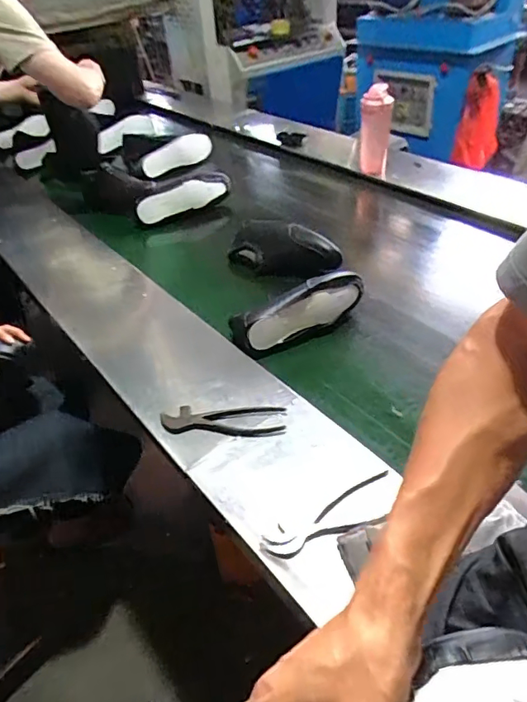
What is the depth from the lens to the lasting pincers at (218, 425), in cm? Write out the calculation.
Edge pixels: (161, 425), (284, 425)
Actual size across the view ≈ 19.1 cm
Apparent size = 284 − 161 = 123 px
Focal length ≈ 500 px
Distance = focal length × actual size / apparent size = 500 × 19.1 / 123 = 77.6 cm
